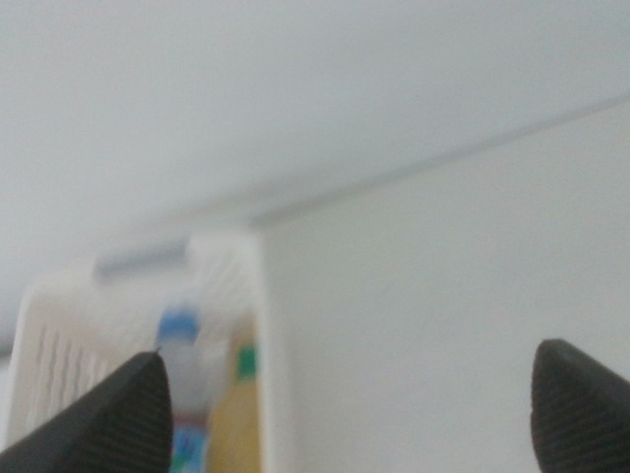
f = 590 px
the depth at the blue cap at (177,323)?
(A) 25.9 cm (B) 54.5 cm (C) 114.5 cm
B

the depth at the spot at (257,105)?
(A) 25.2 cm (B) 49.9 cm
B

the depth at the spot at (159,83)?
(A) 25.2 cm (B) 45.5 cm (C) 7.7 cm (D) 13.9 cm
B

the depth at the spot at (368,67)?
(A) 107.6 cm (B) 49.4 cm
B

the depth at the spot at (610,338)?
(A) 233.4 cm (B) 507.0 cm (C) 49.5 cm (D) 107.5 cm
C

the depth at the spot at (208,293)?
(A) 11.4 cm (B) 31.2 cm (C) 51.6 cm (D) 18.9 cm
C

